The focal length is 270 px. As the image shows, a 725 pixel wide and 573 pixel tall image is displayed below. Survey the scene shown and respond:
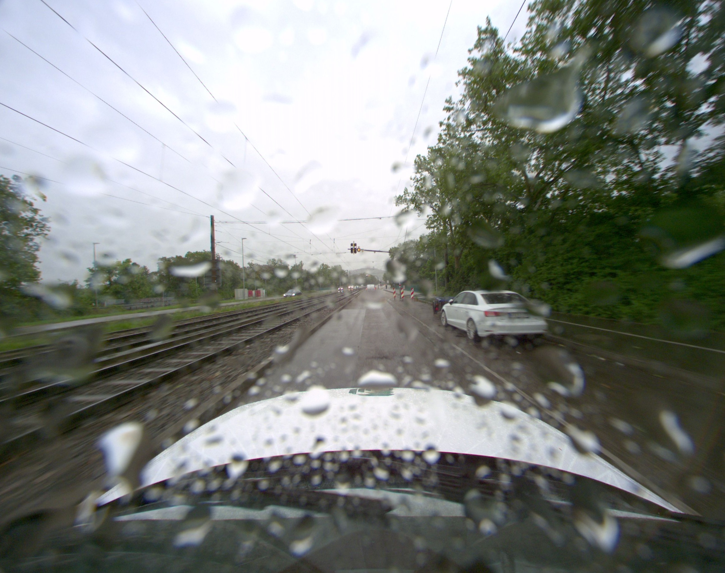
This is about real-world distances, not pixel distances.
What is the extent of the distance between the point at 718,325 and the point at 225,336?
13430 mm

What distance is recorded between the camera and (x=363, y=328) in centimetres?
956

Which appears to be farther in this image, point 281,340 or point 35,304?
point 35,304

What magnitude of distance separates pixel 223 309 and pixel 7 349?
35.9ft

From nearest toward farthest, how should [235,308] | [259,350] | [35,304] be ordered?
[259,350], [235,308], [35,304]

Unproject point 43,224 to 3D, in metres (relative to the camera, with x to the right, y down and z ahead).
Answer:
(-30.59, -5.65, 25.63)

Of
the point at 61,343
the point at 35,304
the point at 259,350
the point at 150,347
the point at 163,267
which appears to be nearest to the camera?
the point at 259,350

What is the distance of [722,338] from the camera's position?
673 centimetres

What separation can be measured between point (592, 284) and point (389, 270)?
59.2ft

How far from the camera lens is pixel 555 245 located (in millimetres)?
13460

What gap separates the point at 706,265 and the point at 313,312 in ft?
49.4

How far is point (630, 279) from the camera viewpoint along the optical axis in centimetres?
922

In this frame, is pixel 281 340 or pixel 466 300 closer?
pixel 281 340

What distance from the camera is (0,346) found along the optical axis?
7210 millimetres

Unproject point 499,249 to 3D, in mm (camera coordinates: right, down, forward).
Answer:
(8141, -2181, 16726)

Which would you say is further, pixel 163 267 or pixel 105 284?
pixel 163 267

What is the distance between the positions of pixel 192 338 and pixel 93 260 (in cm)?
4429

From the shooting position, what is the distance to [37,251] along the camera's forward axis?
24889 millimetres

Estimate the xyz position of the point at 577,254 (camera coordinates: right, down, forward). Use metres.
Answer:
(9.13, -1.32, 11.81)

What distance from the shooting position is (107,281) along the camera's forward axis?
39702mm

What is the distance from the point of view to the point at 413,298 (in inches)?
1154

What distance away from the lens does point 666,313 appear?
307 inches

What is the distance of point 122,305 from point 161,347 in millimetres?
40737
